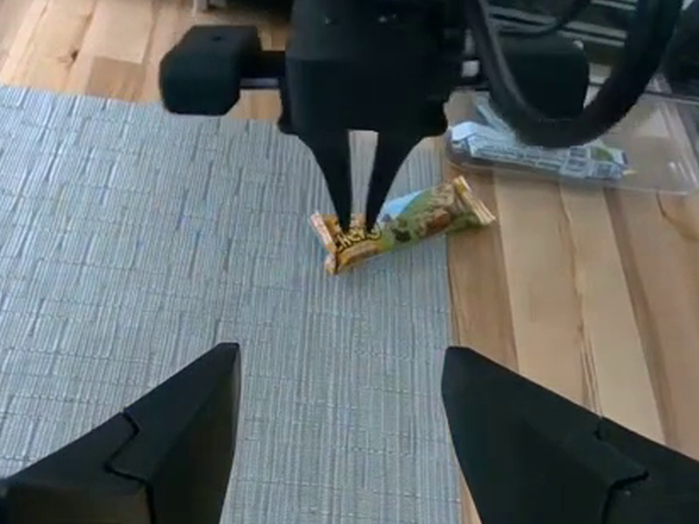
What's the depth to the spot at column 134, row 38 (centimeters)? Around 40.7 centimeters.
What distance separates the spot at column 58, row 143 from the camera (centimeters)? Around 34.5 centimeters.
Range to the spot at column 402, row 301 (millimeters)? Around 347 millimeters.
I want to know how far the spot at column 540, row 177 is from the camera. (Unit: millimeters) Around 430 millimeters.
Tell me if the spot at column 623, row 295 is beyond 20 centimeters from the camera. Yes.
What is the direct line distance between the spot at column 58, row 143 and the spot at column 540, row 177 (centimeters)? Around 34.4 centimeters.
